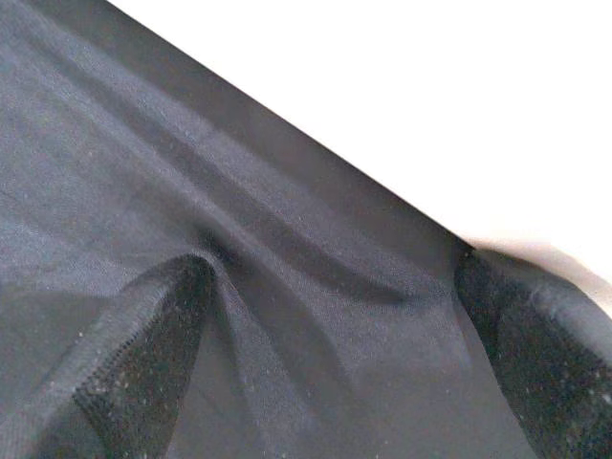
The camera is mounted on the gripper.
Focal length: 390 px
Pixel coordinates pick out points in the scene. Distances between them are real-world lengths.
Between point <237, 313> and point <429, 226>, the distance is 2.2 inches.
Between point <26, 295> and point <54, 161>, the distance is 1.5 inches.
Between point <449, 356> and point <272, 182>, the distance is 2.5 inches.
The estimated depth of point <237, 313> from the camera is 4.1 inches.
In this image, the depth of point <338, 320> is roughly 4.0 inches.
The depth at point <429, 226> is 3.8 inches.
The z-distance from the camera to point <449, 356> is 3.9 inches.
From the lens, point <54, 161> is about 4.1 inches away.
